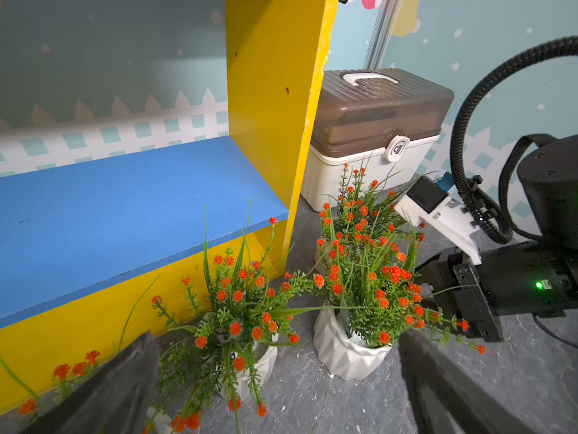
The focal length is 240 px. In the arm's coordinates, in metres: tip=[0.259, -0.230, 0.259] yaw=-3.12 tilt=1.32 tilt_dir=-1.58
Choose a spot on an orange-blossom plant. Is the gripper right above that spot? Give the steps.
Orange-blossom plant: pixel (366, 237)
Where the gripper would land: (261, 414)
Offset right in the picture ≈ 0.110 m
Offset up in the picture ≈ 0.146 m
Picture right, in the arm's axes = (cos(yaw), sin(yaw)) = (cos(-3.12), sin(-3.12)) = (-1.000, -0.022)
Picture up, in the arm's axes = (-sin(yaw), cos(yaw)) = (0.022, -1.000)
Move = offset right × picture right + offset up × picture up = 0.110 × (-1.000, -0.022) + 0.146 × (0.022, -1.000) = (-0.107, -0.148) m
Target = tip + move = (0.259, -0.230) + (-0.107, -0.148) = (0.152, -0.378) m
Distance to move = √((-0.107)² + (-0.148)²) = 0.183 m
Lined up (within 0.02 m)? 0.183 ≥ 0.02, so no
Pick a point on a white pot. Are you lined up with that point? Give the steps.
White pot: pixel (349, 360)
Where the gripper would land: (261, 414)
Offset right in the picture ≈ 0.105 m
Offset up in the picture ≈ 0.065 m
Picture right, in the arm's axes = (cos(yaw), sin(yaw)) = (cos(-3.12), sin(-3.12)) = (-1.000, -0.022)
Picture up, in the arm's axes = (-sin(yaw), cos(yaw)) = (0.022, -1.000)
Move = offset right × picture right + offset up × picture up = 0.105 × (-1.000, -0.022) + 0.065 × (0.022, -1.000) = (-0.104, -0.067) m
Target = tip + move = (0.259, -0.230) + (-0.104, -0.067) = (0.155, -0.297) m
Distance to move = √((-0.104)² + (-0.067)²) = 0.124 m
Lined up (within 0.02 m)? 0.124 ≥ 0.02, so no
